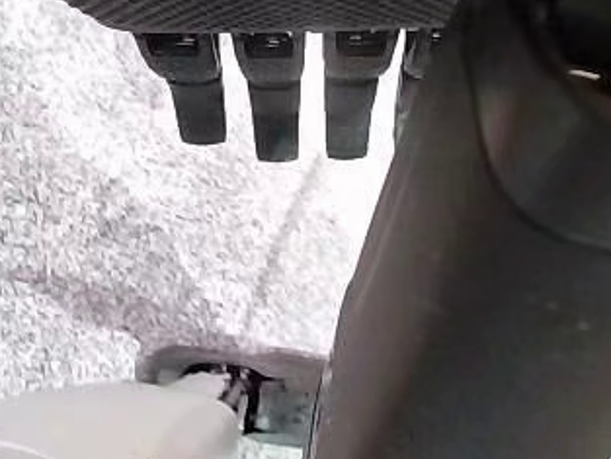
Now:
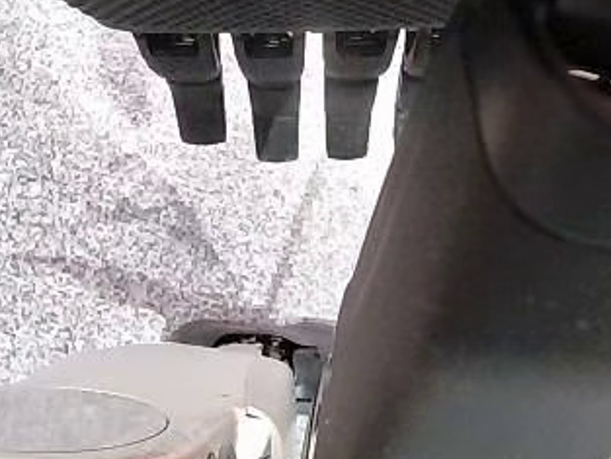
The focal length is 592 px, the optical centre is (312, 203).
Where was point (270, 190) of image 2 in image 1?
[249, 219]
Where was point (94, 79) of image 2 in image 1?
[83, 104]
